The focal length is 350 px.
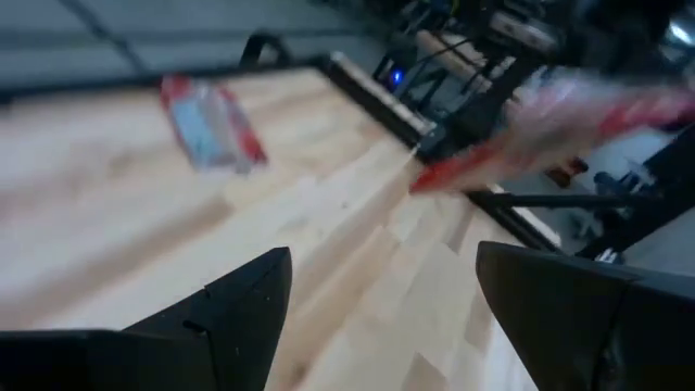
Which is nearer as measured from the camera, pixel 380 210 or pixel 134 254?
pixel 134 254

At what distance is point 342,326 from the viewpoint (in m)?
0.397

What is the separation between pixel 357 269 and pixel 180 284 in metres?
0.232

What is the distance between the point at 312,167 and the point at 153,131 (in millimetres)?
237

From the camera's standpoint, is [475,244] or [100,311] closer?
[100,311]

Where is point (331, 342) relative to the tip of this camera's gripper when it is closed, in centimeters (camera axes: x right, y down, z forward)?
(-3.0, 13.5, 26.6)

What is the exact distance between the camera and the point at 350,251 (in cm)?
50.8

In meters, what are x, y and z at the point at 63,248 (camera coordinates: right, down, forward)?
(-0.242, 0.041, 0.292)

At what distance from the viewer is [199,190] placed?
0.430 meters

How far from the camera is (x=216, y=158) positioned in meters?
0.465

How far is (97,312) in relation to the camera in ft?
0.895

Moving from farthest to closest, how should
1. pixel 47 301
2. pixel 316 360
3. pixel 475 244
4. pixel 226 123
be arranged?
pixel 475 244 → pixel 226 123 → pixel 316 360 → pixel 47 301

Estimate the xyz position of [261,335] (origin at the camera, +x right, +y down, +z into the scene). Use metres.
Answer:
(-0.021, 0.032, 0.083)

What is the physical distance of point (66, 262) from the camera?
0.286 m

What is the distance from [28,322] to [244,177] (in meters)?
0.285

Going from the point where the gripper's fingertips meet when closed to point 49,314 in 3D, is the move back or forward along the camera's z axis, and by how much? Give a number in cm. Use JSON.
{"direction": "forward", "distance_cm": 14.5}

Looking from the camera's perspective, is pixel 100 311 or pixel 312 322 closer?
pixel 100 311

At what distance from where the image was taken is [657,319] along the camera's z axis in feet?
0.155

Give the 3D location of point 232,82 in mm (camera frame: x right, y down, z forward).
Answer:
(-214, -213, 637)

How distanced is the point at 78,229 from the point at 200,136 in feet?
0.664

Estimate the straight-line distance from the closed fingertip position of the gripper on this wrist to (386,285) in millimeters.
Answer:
403

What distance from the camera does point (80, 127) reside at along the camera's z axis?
39.5cm

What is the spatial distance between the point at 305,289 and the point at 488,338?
313mm

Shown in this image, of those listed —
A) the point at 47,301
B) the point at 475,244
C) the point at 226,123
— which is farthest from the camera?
the point at 475,244

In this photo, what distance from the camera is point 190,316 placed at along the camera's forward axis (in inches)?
2.58

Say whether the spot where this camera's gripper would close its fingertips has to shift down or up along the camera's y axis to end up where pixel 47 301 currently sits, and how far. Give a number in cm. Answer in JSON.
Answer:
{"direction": "down", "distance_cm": 5.7}

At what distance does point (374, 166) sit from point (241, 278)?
64.9cm
